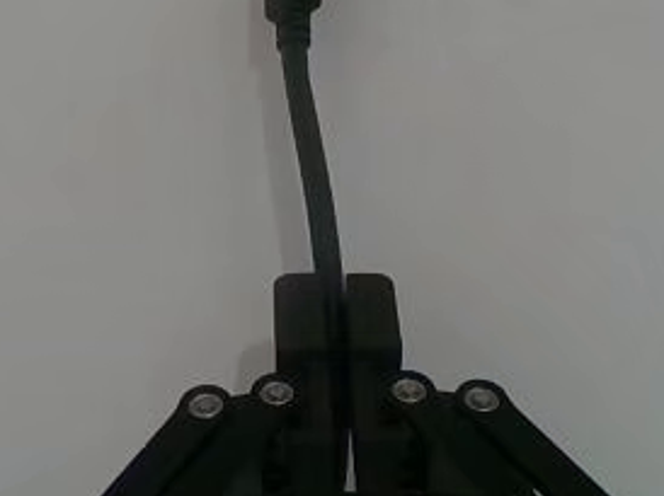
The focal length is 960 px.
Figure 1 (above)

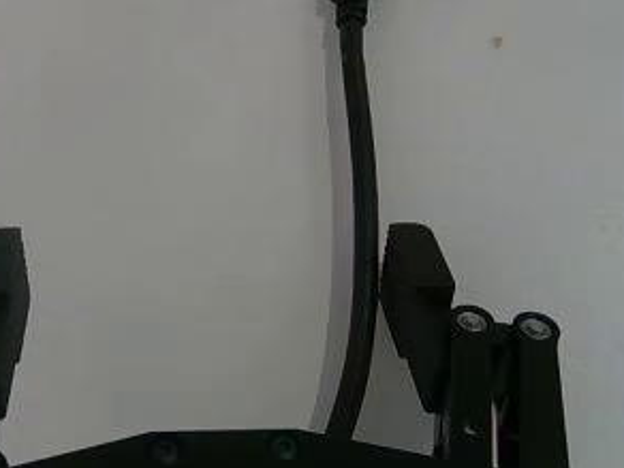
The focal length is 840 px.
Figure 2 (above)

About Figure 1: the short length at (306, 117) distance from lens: 17.5cm.
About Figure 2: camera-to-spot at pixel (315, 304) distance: 17.7cm.
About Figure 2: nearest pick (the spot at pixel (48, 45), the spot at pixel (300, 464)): The spot at pixel (300, 464).
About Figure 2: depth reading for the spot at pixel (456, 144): 18.9cm.
